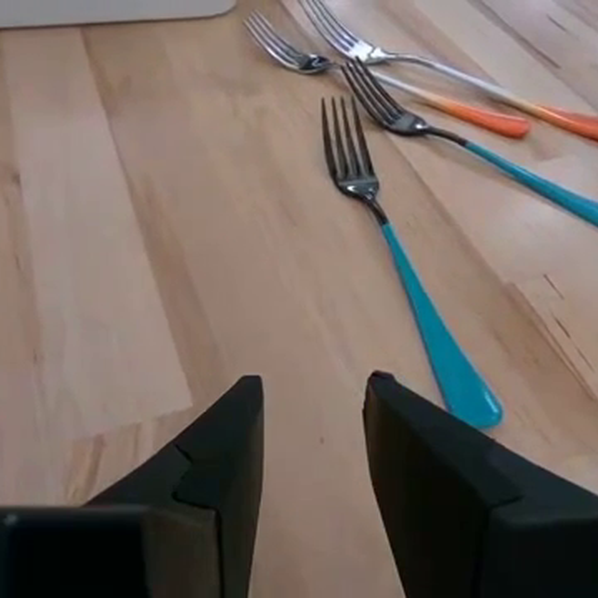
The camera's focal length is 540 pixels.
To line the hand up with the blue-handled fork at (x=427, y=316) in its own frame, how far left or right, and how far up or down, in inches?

2.0 right and 1.0 down

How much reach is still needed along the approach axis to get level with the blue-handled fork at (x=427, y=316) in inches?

4.0

